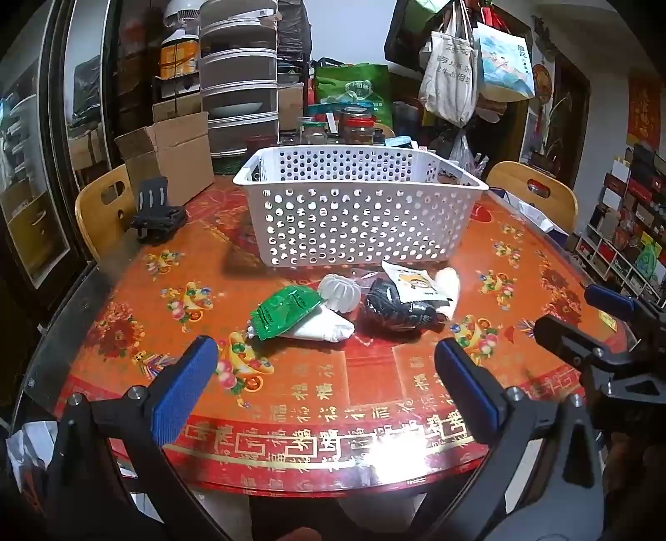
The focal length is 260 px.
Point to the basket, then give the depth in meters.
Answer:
(357, 217), 0.275 meters

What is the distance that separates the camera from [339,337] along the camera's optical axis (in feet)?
0.74

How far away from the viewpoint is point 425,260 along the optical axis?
1.092ft

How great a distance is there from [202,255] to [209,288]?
0.08 metres

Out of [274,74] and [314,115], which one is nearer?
[274,74]

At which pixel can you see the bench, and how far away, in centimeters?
(291, 399), 19.4 centimeters

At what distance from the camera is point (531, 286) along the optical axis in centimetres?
30.5

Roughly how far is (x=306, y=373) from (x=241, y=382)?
0.06m

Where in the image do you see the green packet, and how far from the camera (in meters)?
(285,310), 0.236 meters

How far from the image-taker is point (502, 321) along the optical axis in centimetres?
25.7

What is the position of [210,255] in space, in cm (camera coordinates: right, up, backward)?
(-17.3, 1.3, -35.8)

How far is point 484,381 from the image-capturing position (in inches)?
2.76

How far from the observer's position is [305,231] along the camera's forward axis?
0.926ft

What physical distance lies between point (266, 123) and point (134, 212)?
1.566ft

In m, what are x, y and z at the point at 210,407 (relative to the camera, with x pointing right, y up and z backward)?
(-0.099, -0.123, -0.180)

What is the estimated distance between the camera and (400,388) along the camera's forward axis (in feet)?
0.66

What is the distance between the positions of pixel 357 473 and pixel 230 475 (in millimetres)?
96

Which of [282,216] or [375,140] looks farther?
[375,140]

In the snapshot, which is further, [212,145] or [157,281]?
[212,145]

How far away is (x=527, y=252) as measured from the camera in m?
0.38
